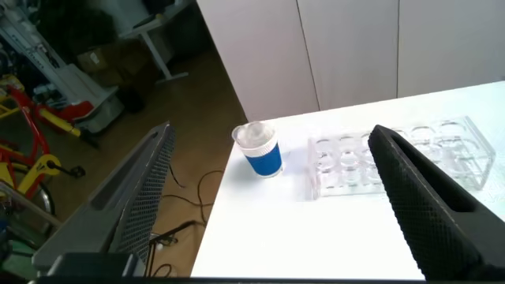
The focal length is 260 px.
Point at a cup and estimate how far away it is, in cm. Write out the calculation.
Pixel: (255, 137)
Endpoints: (247, 124), (278, 172)
Span in the image = √((278 - 247)² + (172 - 124)²) = 57 px
True span ≈ 11.5 cm
Depth = focal length × true span / span in the image = 260 × 11.5 / 57 = 52.5 cm
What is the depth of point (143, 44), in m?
3.555
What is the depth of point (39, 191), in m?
2.016
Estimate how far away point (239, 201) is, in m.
0.496
